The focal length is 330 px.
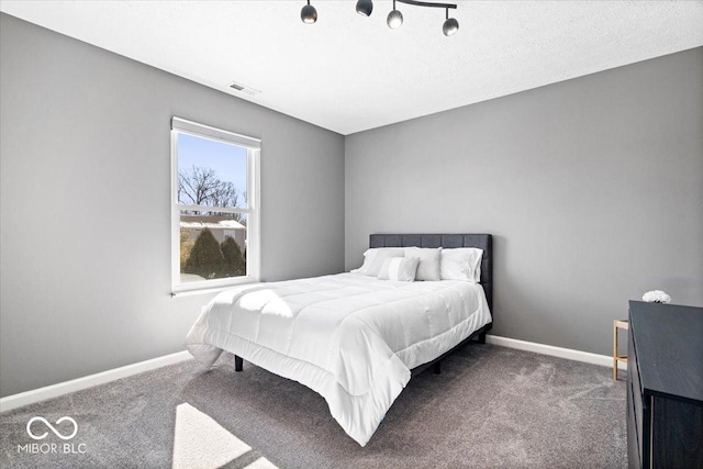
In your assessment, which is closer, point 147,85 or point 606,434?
point 606,434

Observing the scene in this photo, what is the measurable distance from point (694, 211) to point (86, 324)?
491 centimetres

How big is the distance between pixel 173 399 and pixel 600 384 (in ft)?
10.6

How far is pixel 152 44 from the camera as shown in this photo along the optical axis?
2609 mm

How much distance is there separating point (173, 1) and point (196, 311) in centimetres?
254

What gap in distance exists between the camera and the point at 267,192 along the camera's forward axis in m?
3.92

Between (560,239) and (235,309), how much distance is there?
308 centimetres

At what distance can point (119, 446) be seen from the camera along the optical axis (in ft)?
5.97

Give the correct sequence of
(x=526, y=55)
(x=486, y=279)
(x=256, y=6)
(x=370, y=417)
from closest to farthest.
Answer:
1. (x=370, y=417)
2. (x=256, y=6)
3. (x=526, y=55)
4. (x=486, y=279)

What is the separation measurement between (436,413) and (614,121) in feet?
9.80

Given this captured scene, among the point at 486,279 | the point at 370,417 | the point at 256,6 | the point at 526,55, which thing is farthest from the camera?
the point at 486,279

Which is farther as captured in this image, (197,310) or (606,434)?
(197,310)

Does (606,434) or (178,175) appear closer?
(606,434)

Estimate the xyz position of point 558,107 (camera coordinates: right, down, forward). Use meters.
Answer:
(2.06, -1.27, 3.26)

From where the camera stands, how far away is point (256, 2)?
214 centimetres

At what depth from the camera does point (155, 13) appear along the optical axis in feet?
7.38

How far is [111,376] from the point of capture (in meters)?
2.65

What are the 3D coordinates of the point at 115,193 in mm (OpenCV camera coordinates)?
(-1956, -337, 2721)

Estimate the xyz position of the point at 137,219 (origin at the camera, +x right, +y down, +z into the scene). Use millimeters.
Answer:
(-1858, -134, 2850)

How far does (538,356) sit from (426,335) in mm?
1608

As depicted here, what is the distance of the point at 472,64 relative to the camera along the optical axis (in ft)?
9.55

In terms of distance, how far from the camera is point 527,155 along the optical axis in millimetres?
3430

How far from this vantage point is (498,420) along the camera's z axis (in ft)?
6.82
